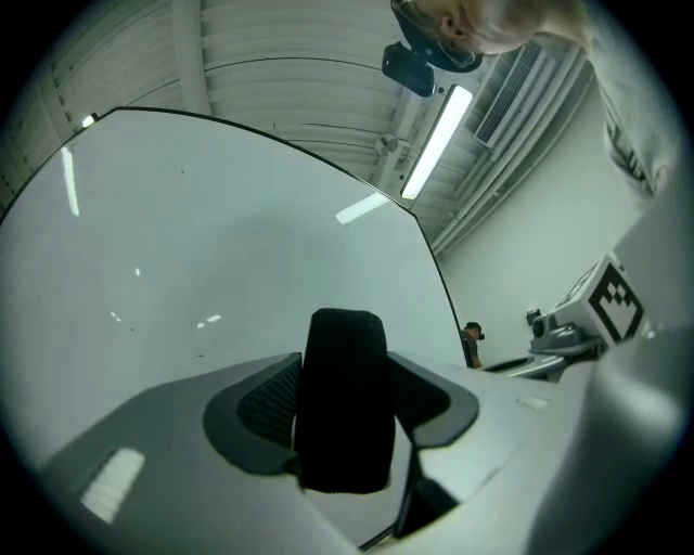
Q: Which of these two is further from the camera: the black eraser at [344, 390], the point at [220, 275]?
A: the point at [220, 275]
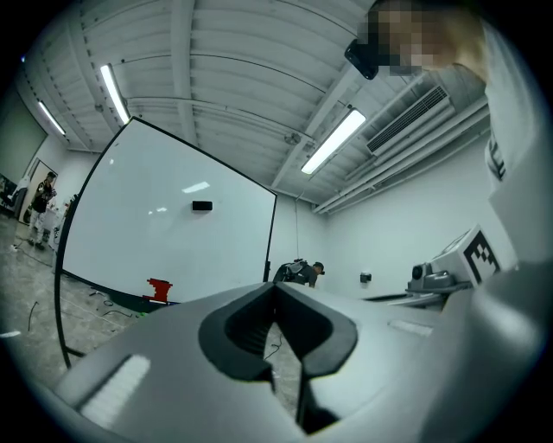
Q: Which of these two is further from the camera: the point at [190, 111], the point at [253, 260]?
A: the point at [190, 111]
